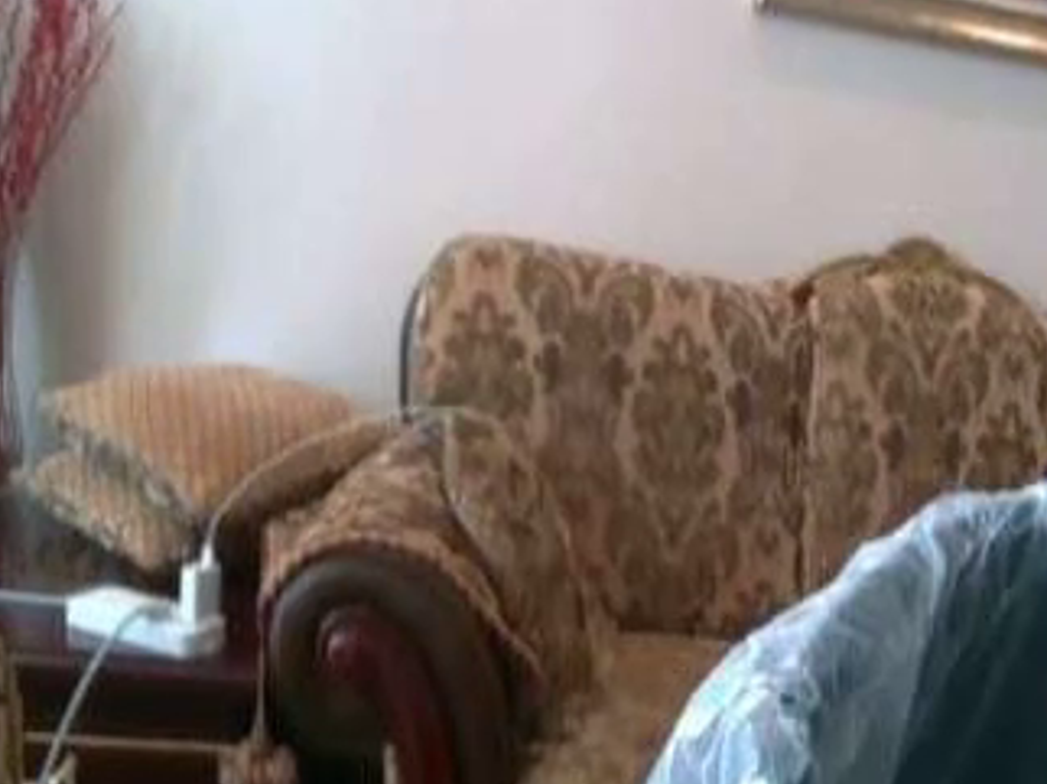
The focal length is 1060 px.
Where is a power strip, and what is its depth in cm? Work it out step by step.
Position in the image: (164, 632)
Opposite edges: (70, 605), (222, 639)
Size in pixels = √((222 − 70)² + (639 − 605)²) = 156 px
Real size ≈ 22.4 cm
Distance from the camera = focal length × real size / size in pixels = 1060 × 22.4 / 156 = 152.2 cm
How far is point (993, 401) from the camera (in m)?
2.127
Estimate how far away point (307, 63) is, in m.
2.132
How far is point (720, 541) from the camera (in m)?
2.032
